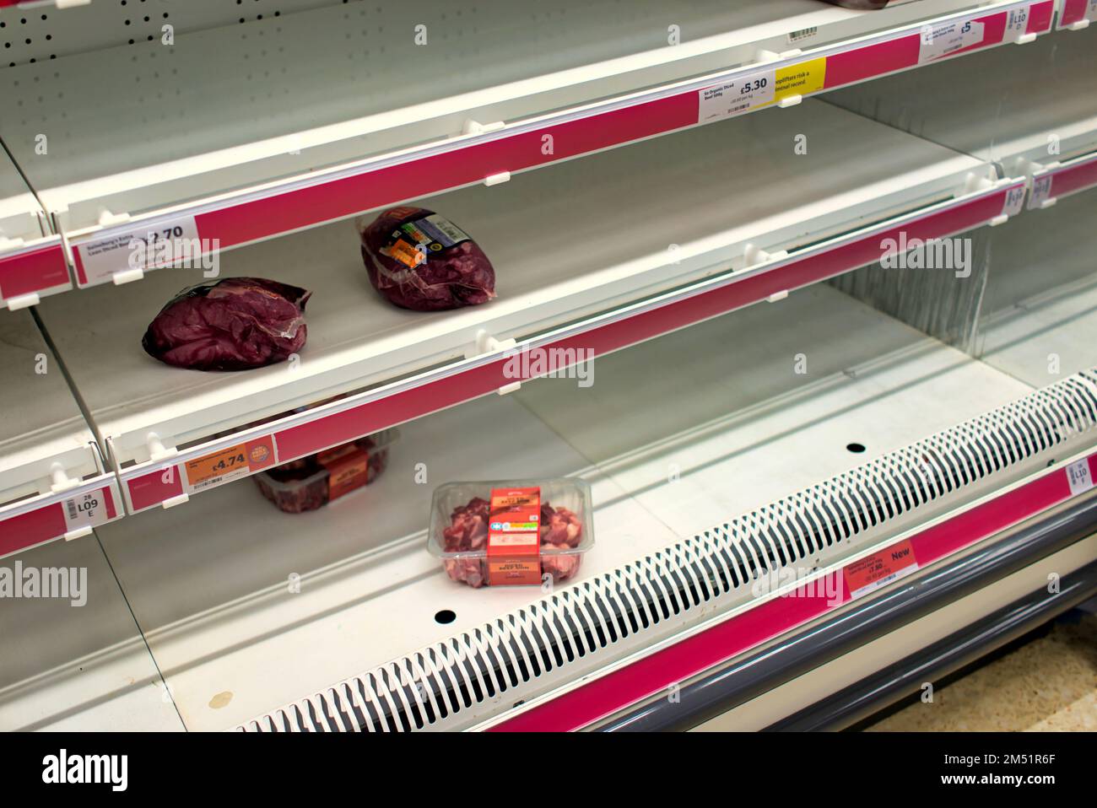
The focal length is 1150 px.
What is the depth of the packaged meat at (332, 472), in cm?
243.0
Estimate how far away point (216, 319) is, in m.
1.90
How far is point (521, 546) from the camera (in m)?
2.28
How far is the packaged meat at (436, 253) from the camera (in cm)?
205.3
